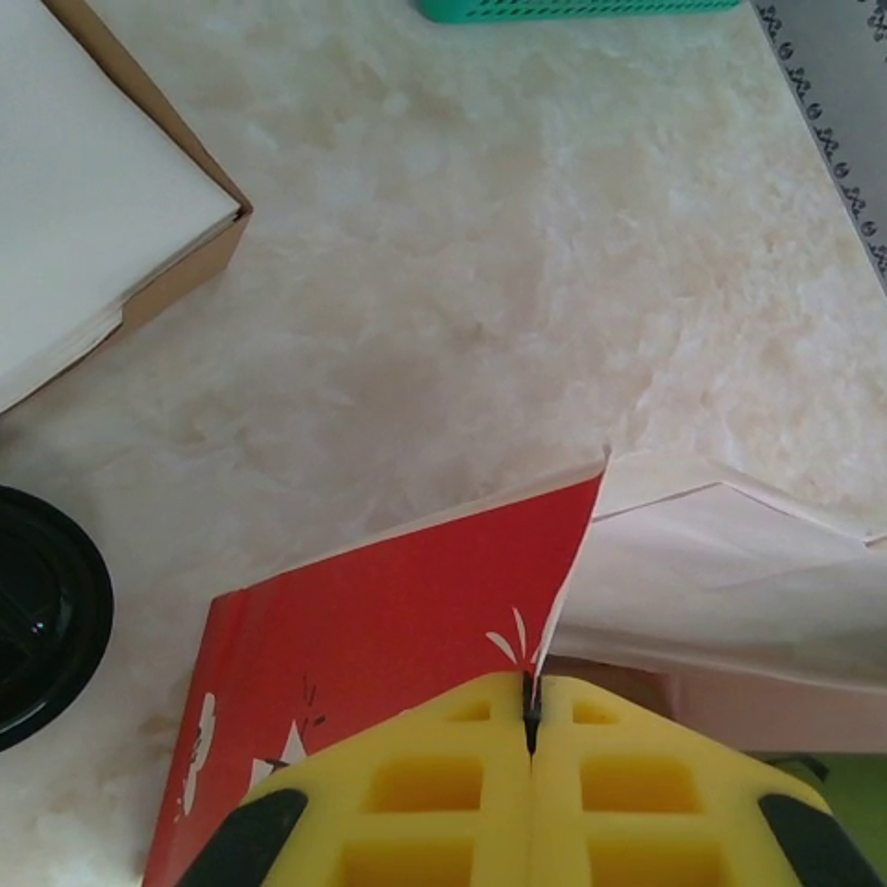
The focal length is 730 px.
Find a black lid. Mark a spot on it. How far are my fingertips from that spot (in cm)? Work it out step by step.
Where the fingertips would meet: at (533, 714), depth ~ 9.4 cm
Black lid: at (13, 619), depth ~ 24.8 cm
Ahead = object depth - fingertip depth = 24.8 - 9.4 = 15.4 cm
Right of the fingertips ~ -17.8 cm
Down from the fingertips ~ 2.4 cm
Distance = sqrt(ahead**2 + right**2 + down**2) = sqrt(15.4**2 + (-17.8)**2 + 2.4**2) = 23.7 cm
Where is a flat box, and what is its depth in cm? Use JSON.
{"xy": [60, 206], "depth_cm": 25.7}
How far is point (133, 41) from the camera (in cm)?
32.3
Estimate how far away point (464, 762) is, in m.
0.07
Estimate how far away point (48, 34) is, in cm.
26.6
